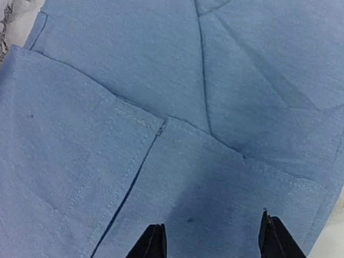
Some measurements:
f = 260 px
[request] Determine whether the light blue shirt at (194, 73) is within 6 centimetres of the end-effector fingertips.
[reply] No.
